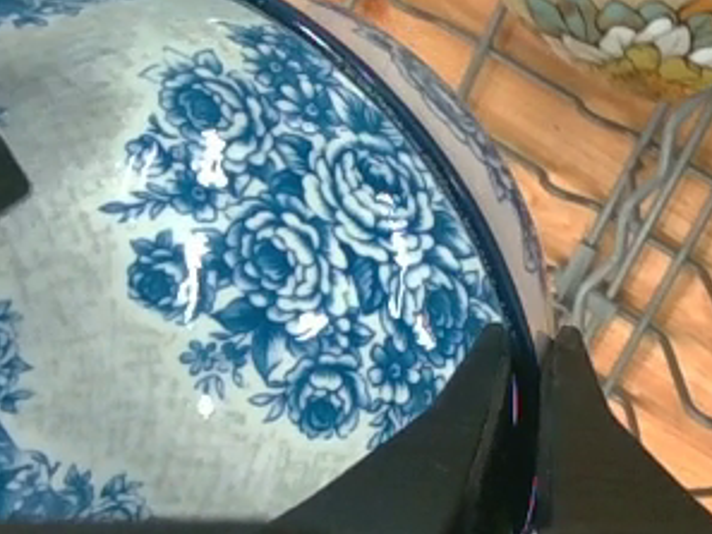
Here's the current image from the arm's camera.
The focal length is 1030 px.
### For this photo, is the surface at 377,293 or the surface at 411,5 closer to the camera?
The surface at 377,293, by the look of it.

### For this photo, is the surface at 471,336 or the surface at 706,128 closer to the camera?
The surface at 471,336, by the look of it.

### Let me know the depth of the surface at 255,120. (in metres)
Maybe 0.186 meters.

### Depth reading at the surface at 317,389? (in metres)
I'd say 0.201 meters.

### What's the camera depth reading for the surface at 111,82? (in metres)
Depth: 0.181 meters.

